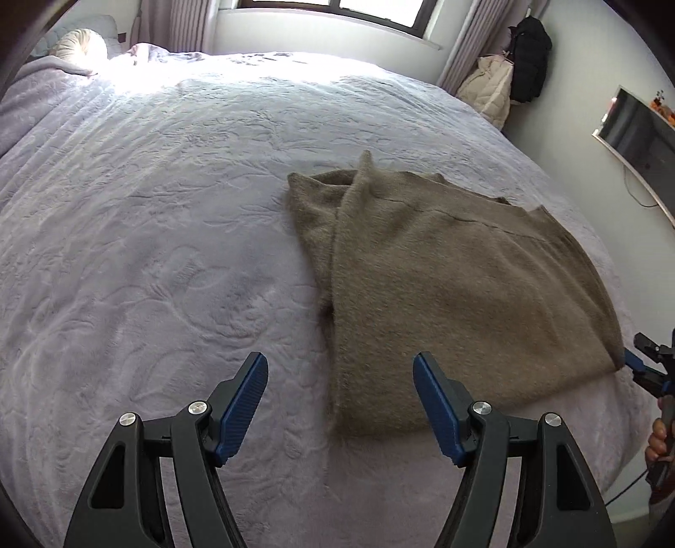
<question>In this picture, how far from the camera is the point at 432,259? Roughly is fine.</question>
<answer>around 21cm</answer>
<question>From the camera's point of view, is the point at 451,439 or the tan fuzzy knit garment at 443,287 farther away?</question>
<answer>the tan fuzzy knit garment at 443,287</answer>
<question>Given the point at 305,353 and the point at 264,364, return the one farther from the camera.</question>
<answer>the point at 305,353</answer>
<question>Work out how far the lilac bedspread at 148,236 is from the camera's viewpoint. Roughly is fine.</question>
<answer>around 17cm</answer>
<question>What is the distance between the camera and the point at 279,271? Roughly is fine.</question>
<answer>around 18cm</answer>
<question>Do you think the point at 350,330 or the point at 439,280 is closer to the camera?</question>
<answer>the point at 350,330</answer>
